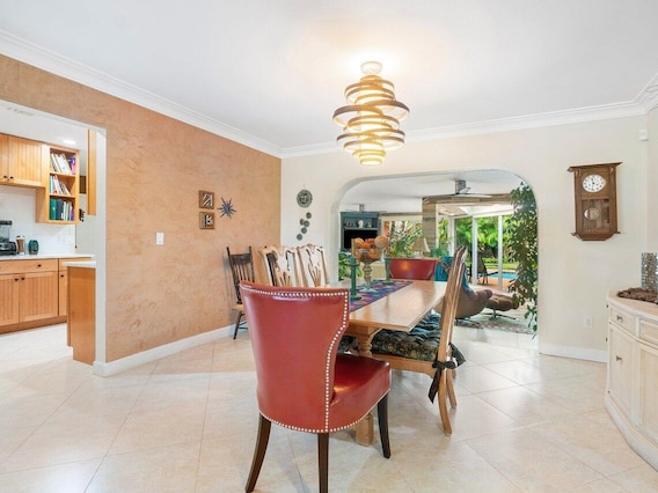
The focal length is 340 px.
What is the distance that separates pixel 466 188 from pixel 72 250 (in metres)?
6.90

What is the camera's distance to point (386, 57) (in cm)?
243

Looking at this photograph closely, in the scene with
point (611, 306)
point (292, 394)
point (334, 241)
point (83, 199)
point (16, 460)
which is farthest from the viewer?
point (83, 199)

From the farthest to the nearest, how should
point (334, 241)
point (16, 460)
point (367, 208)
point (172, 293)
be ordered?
1. point (367, 208)
2. point (334, 241)
3. point (172, 293)
4. point (16, 460)

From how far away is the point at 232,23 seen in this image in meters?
2.12

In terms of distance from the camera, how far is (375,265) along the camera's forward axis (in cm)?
852

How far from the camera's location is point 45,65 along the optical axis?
256 cm

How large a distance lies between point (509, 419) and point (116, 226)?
3.36 m

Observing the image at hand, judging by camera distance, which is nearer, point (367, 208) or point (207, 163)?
point (207, 163)

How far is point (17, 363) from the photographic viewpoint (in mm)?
3272

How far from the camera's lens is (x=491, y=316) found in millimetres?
5263

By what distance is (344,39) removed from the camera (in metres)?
2.23

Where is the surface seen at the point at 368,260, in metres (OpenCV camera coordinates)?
(0.30, 0.11, 2.57)

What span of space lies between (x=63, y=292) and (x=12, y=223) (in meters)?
1.13

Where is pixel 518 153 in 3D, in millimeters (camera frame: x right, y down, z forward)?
(2053, -1010, 3654)

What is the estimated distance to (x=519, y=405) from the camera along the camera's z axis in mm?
2407

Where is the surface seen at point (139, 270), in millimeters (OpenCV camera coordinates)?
(-1726, 216, 3223)

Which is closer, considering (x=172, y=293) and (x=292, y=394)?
(x=292, y=394)

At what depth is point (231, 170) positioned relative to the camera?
423 centimetres

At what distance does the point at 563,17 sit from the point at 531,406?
2510mm

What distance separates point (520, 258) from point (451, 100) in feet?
6.53

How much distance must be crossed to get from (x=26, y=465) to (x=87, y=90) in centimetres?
258
